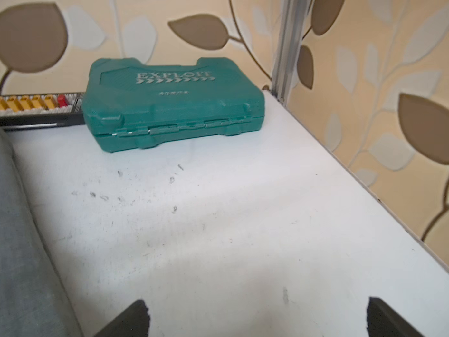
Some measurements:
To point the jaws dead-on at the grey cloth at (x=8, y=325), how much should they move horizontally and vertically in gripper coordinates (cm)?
Aligning the claw with the grey cloth at (x=8, y=325) in the gripper's frame takes 16.0 cm left and 5.0 cm down.

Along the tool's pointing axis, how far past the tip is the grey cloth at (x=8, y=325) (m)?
The approach-axis offset between the TCP and the grey cloth at (x=8, y=325) is 0.027 m.

